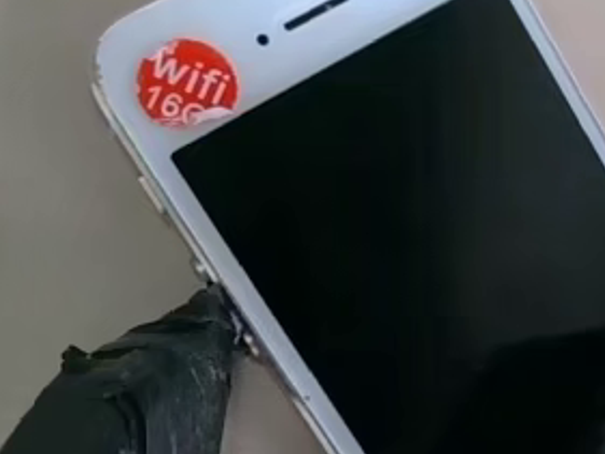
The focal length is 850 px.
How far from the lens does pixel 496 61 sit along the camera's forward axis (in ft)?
0.36

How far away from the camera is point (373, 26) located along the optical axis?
10.5cm

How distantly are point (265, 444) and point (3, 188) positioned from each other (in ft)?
0.14

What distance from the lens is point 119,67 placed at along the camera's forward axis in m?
0.10

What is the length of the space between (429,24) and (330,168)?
2.3cm

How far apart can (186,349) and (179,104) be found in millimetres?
29

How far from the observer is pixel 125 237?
0.11 meters

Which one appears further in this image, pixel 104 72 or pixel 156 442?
pixel 104 72

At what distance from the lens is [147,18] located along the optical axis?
97 millimetres

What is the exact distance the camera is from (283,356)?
9.6 centimetres

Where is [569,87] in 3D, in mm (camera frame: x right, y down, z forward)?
(36, -19, 111)

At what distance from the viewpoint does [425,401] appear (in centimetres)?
9.9

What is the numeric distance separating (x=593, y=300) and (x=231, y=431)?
4.9 centimetres

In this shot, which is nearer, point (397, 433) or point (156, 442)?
point (156, 442)

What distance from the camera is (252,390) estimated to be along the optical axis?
0.344 feet

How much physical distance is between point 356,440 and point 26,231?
0.145ft

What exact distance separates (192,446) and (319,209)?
0.03 metres

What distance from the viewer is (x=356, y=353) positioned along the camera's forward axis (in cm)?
9.8

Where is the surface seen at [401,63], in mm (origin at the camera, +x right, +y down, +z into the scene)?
(12, -20, 106)

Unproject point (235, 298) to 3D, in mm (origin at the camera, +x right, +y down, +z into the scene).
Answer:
(-7, 8, 96)
